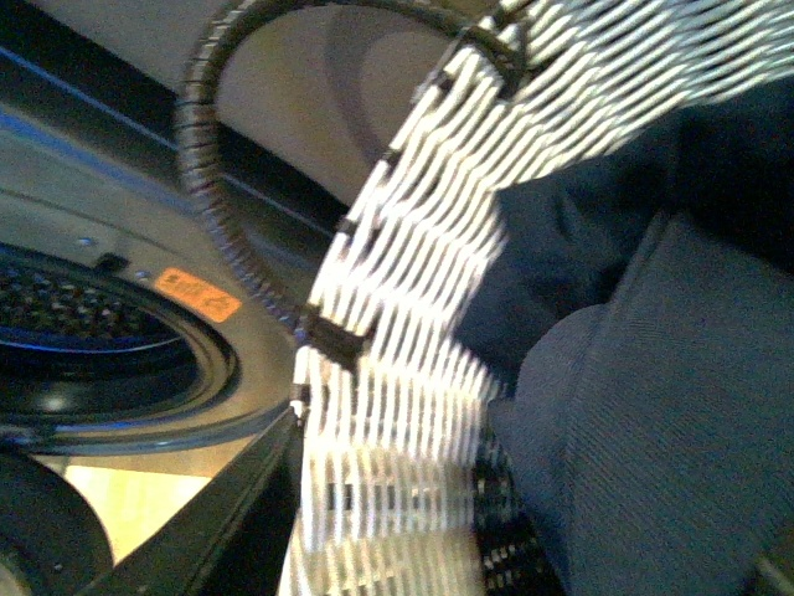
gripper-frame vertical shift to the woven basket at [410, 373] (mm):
74 down
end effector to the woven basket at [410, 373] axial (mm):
108
